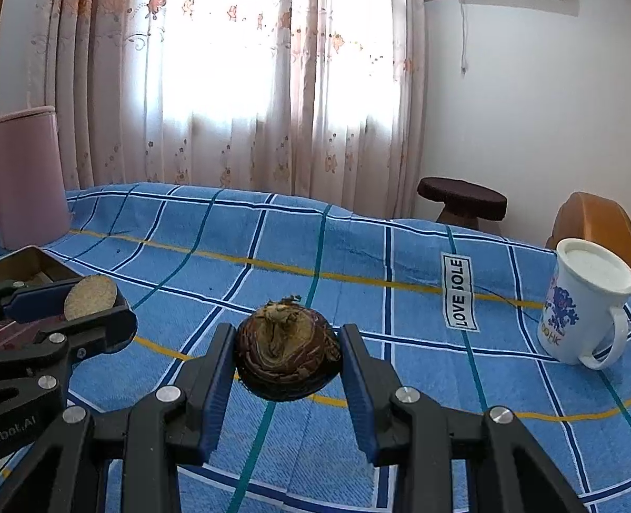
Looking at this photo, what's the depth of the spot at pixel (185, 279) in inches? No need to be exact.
~13 inches
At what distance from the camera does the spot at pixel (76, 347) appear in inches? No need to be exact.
~4 inches
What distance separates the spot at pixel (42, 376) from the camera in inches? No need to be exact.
~3 inches
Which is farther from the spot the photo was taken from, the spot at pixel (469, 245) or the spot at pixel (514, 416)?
The spot at pixel (469, 245)
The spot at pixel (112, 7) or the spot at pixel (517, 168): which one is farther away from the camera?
The spot at pixel (517, 168)
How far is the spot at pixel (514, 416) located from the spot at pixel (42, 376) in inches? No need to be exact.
~6 inches
